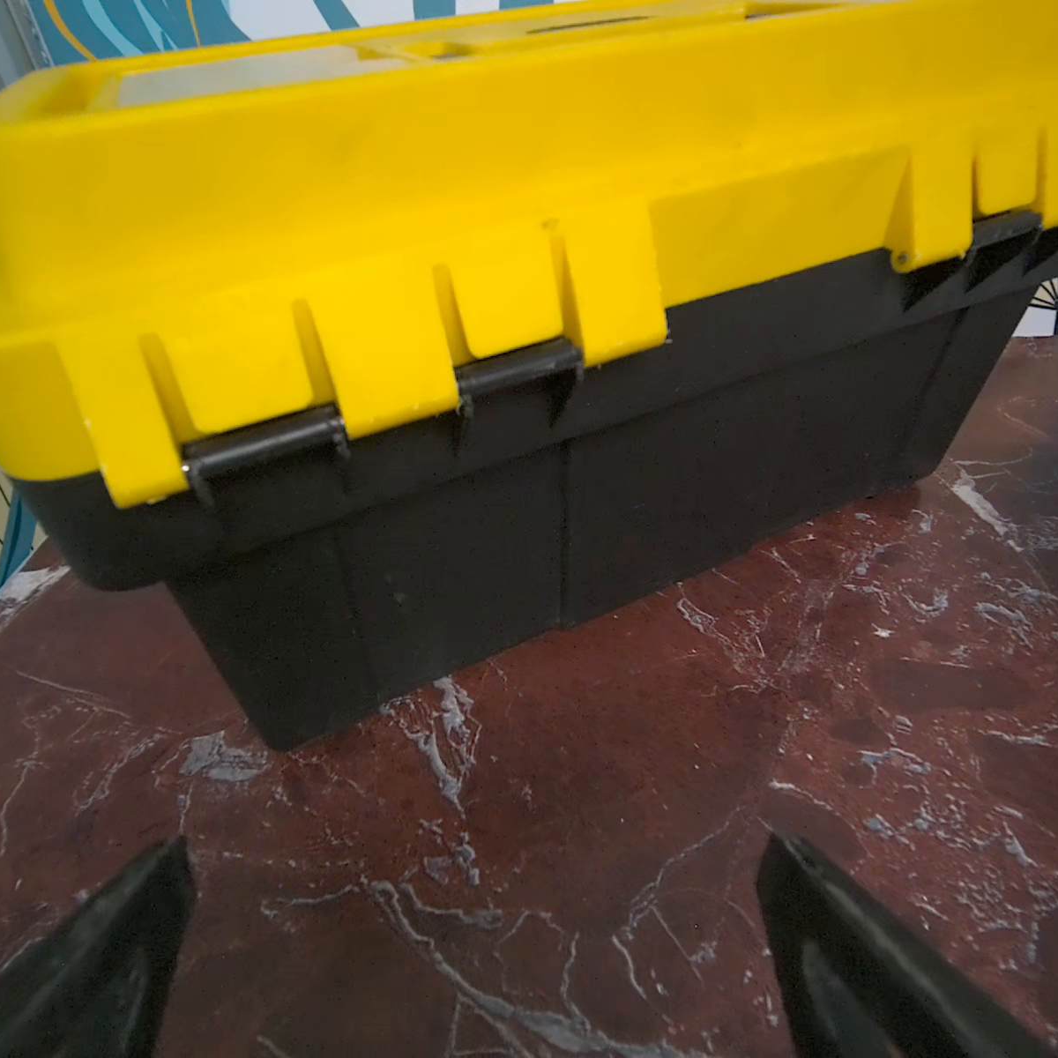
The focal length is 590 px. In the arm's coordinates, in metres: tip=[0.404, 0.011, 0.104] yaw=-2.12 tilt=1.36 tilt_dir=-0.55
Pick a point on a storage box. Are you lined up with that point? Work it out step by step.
Storage box: pixel (419, 328)
Where the gripper would land if lowered vertically: (483, 1031)
Offset right in the image ≈ -0.007 m
Offset up in the image ≈ 0.072 m
Image right, in the arm's axes = (cos(yaw), sin(yaw)) = (cos(-2.12), sin(-2.12)) = (-0.522, -0.853)
Image up, in the arm's axes = (-sin(yaw), cos(yaw)) = (0.853, -0.522)
Move = offset right · image right + offset up · image up = -0.007 · (-0.522, -0.853) + 0.072 · (0.853, -0.522) = (0.065, -0.032) m
New position = tip + move = (0.404, 0.011) + (0.065, -0.032) = (0.469, -0.021) m
Distance to move = √(0.065² + (-0.032)²) = 0.072 m
Lined up (within 0.02 m)? 0.072 ≥ 0.02, so no
